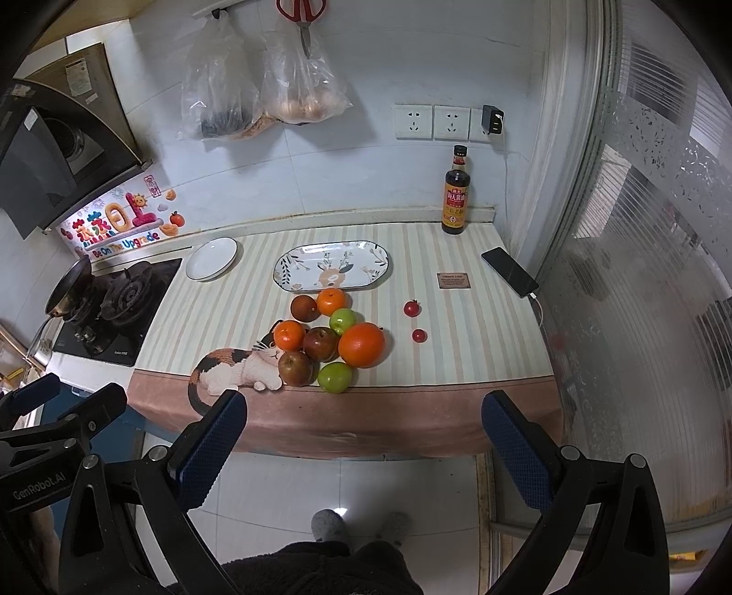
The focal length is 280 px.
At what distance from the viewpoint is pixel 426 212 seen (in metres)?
0.746

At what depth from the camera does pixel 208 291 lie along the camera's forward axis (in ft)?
2.244

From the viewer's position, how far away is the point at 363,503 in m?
0.974

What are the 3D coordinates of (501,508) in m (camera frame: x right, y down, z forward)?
(0.529, 0.760, 0.803)

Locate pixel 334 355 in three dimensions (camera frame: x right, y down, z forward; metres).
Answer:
(-0.058, 0.085, 0.540)

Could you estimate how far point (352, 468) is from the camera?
3.512 feet

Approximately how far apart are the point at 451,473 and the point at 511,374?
789 millimetres

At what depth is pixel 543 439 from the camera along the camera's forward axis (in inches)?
2.91

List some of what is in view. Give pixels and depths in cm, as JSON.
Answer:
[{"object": "wall", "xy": [263, 164], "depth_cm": 63.1}, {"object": "oval patterned platter", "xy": [331, 265], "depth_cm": 68.2}, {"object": "dark sauce bottle", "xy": [456, 192], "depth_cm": 62.4}, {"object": "round white plate", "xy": [212, 258], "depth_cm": 75.5}, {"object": "phone", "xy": [508, 270], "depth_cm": 62.4}, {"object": "small brown card", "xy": [454, 280], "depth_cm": 62.9}]

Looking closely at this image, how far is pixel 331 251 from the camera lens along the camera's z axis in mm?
705

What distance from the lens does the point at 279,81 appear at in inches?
15.12

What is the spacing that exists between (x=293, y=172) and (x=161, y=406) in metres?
0.658

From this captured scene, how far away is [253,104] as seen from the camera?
1.472ft

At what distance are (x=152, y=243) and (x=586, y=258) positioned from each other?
1334 millimetres

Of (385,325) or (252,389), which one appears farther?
(385,325)

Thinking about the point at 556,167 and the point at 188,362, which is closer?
the point at 556,167

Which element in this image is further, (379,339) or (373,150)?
(373,150)

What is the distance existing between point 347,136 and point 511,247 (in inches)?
20.51
